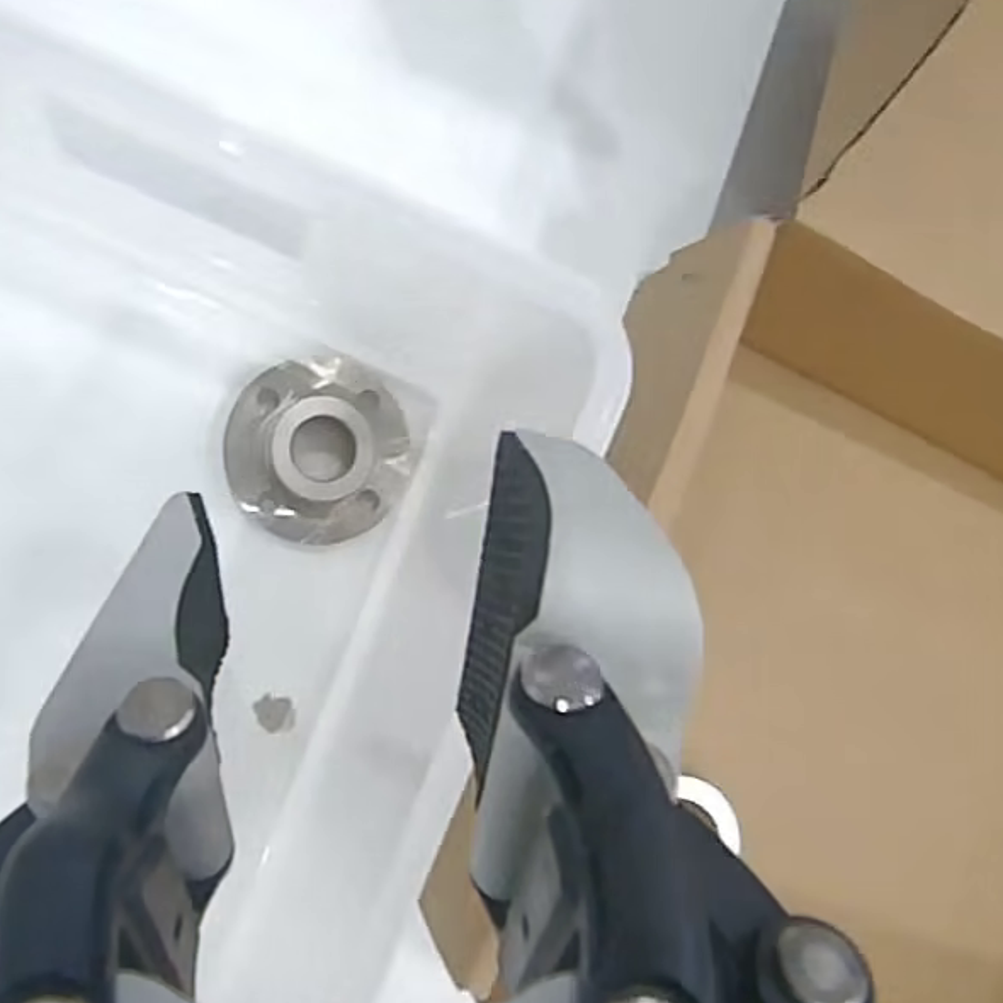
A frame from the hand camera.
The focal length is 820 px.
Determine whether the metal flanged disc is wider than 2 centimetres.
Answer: Yes.
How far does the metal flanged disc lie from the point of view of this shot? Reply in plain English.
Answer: The camera is 25.6 centimetres from the metal flanged disc.
